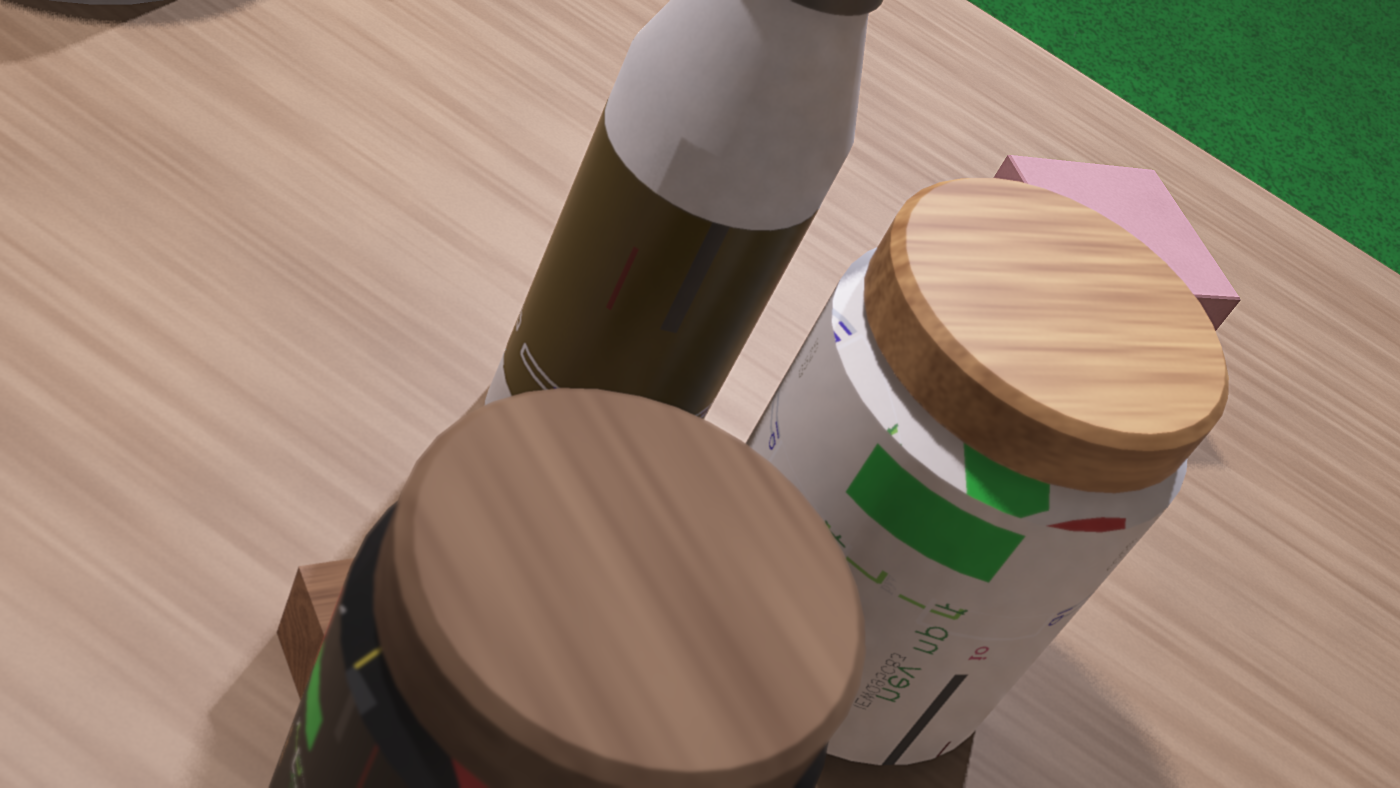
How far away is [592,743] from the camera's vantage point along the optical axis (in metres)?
0.20

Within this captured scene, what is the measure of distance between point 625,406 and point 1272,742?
0.720 ft

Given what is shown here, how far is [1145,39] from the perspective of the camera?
223.5 cm

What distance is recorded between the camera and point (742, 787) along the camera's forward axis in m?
0.21

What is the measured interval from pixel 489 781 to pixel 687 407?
0.15m

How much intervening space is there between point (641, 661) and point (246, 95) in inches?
9.83

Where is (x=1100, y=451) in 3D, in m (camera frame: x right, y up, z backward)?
(0.065, -0.009, -0.277)

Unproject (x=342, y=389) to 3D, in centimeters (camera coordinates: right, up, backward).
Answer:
(-7.5, 0.1, -36.0)

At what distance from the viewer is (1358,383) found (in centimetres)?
50.9

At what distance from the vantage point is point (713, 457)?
0.24 m

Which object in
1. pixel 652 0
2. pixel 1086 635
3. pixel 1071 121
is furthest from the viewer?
pixel 1071 121

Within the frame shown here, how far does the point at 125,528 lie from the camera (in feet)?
1.04

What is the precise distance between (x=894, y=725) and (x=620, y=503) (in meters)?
0.12

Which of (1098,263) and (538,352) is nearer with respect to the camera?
(1098,263)

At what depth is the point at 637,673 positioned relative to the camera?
21.0cm

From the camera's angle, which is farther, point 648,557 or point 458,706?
point 648,557

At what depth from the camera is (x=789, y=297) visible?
43.7cm
